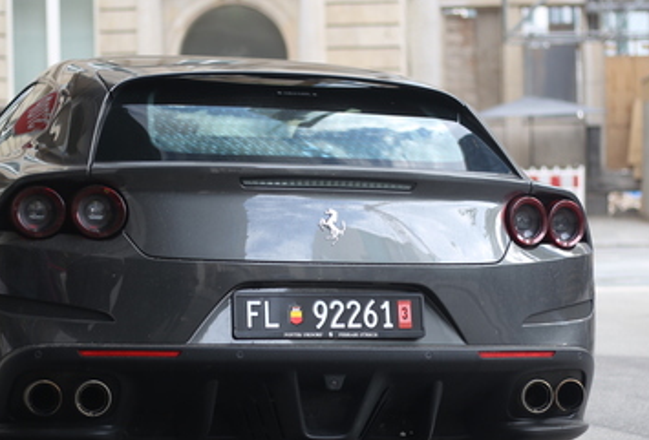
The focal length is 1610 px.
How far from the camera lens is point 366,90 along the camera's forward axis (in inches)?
212

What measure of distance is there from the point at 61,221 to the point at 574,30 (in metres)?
39.8

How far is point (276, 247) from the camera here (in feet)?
15.6

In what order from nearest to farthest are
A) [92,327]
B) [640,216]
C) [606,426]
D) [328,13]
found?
[92,327]
[606,426]
[328,13]
[640,216]

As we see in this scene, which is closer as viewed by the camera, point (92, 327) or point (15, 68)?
point (92, 327)

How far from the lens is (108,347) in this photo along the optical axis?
15.2ft

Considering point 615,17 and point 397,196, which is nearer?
point 397,196

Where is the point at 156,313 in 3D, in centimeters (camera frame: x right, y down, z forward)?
(-49, 27, 466)

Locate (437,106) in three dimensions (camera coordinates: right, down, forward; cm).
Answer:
(39, -39, 548)

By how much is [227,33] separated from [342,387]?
89.6 feet

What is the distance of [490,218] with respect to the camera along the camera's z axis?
5.04m

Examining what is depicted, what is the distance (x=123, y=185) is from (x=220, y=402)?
2.36ft

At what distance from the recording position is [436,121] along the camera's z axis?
5.41m

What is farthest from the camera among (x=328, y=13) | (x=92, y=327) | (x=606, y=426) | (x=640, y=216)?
(x=640, y=216)

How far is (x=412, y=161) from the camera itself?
5.17 metres

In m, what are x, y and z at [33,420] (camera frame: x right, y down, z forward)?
(-0.87, 0.60, 4.78)

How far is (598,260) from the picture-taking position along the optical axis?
2242 centimetres

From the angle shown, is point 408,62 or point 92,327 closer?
point 92,327

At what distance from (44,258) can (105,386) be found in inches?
16.4

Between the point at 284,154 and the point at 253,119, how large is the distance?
0.18 meters

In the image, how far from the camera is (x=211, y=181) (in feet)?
15.6

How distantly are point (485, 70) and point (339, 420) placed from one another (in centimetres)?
3875

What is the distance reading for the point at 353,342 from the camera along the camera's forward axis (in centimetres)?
475
